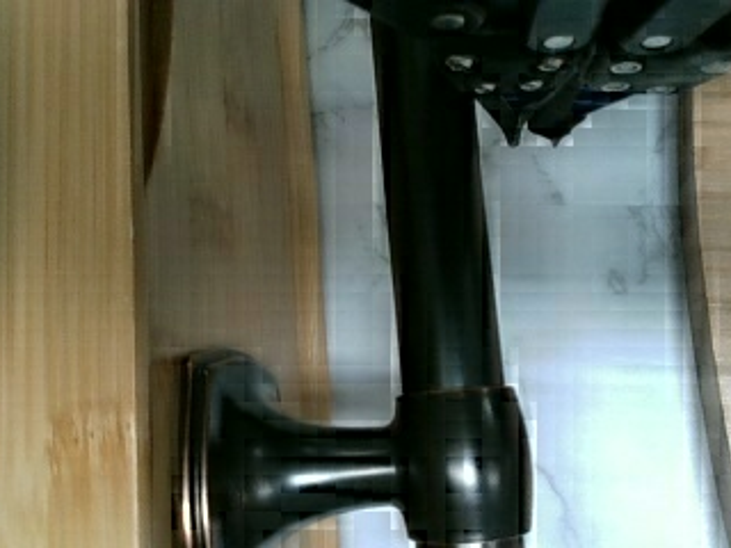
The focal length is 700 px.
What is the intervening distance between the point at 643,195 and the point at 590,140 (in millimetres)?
23

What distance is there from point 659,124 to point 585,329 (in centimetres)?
6.7

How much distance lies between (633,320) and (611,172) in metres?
0.046

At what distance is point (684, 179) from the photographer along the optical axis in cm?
20.8

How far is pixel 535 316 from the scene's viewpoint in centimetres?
21.3

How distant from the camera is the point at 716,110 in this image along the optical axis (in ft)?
0.677

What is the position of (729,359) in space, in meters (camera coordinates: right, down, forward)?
(0.104, 0.024, 0.198)

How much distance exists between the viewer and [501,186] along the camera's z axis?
0.725 feet

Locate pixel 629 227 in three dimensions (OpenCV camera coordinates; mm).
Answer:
(80, -14, 210)

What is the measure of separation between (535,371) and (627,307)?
0.108ft

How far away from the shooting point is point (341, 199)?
0.755ft

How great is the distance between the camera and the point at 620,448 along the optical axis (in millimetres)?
202

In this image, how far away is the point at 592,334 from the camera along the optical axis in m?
0.208

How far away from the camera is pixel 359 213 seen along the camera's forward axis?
0.749 ft

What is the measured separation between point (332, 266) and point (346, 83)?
6.2cm

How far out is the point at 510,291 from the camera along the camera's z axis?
21.6 centimetres

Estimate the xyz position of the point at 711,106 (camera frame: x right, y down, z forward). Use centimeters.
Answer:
(10.3, -5.0, 20.7)

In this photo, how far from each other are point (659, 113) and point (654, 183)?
0.073 ft
